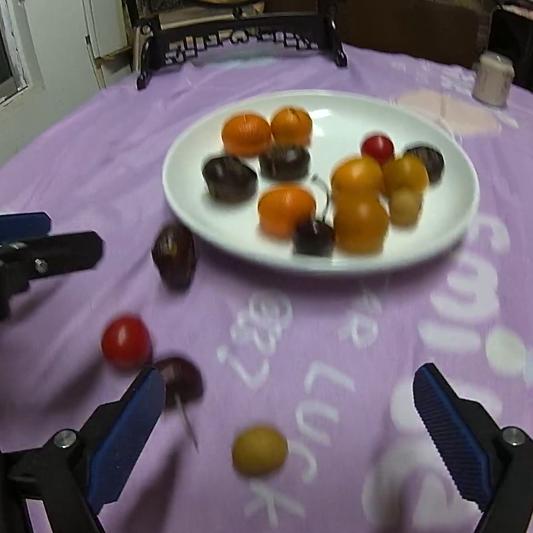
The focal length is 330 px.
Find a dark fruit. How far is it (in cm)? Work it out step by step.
Location: (174, 254)
Edges: (169, 222), (179, 292)
Size in pixels = sqrt((179 - 169)^2 + (292 - 222)^2) = 71 px
True size ≈ 4.5 cm
Distance = focal length * true size / size in pixels = 330 * 4.5 / 71 = 20.9 cm
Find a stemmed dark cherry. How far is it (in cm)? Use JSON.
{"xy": [183, 379], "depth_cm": 15.2}
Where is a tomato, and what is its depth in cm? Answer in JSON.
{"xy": [127, 342], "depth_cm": 16.1}
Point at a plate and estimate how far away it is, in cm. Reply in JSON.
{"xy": [452, 162], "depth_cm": 25.7}
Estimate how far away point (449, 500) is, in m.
0.123
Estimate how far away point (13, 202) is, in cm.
28.4
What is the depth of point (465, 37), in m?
0.836
